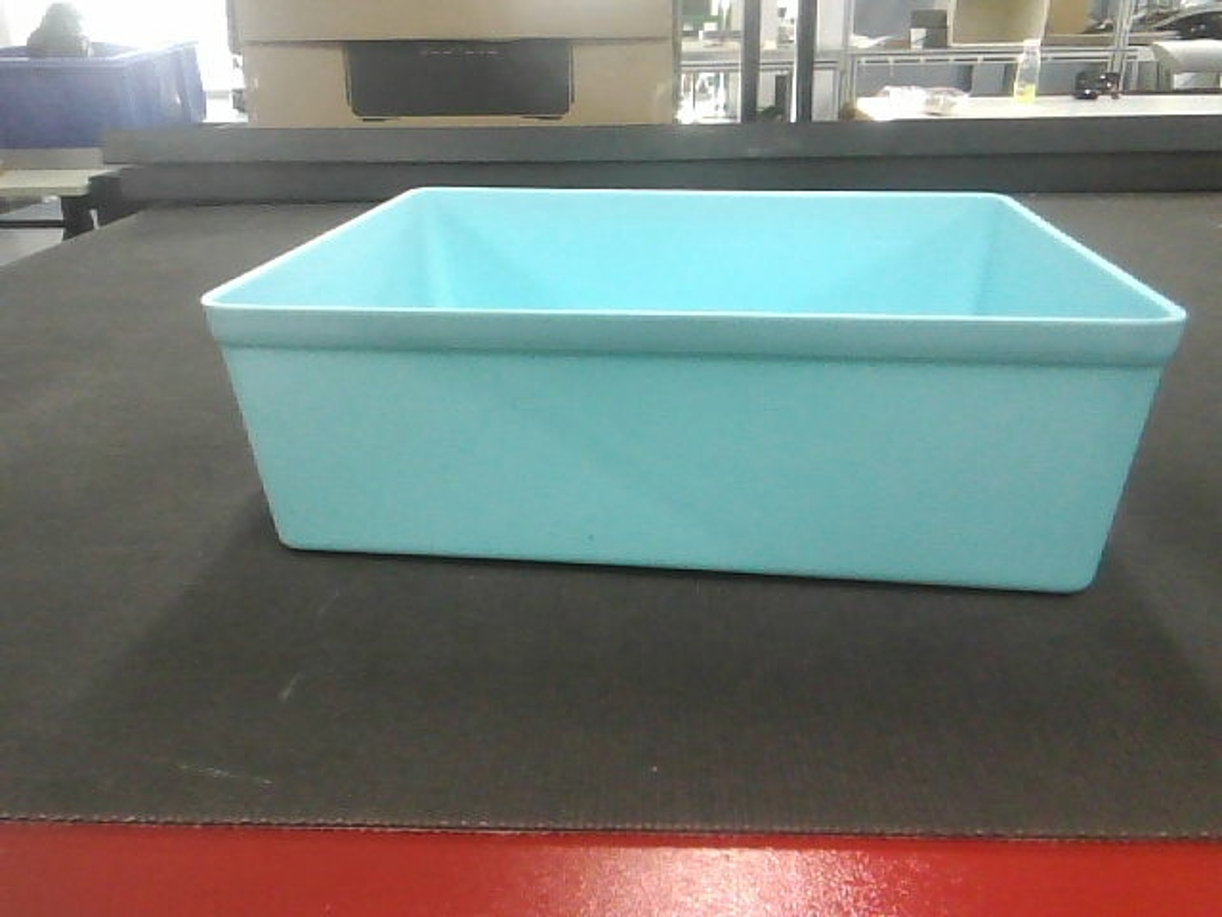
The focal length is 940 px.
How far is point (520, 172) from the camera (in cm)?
106.2
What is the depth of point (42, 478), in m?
0.43
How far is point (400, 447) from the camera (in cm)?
33.6
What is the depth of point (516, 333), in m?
0.31
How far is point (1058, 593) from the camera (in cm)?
32.3
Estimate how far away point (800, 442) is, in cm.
31.4
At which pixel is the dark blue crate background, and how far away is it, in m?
(44, 100), 1.744 m
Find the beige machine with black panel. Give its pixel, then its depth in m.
(302, 62), 1.049 m
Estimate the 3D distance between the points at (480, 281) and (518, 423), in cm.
24.0
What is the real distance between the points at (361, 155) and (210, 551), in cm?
80.6
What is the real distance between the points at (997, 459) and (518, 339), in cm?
16.2
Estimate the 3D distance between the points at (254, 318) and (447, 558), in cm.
10.9
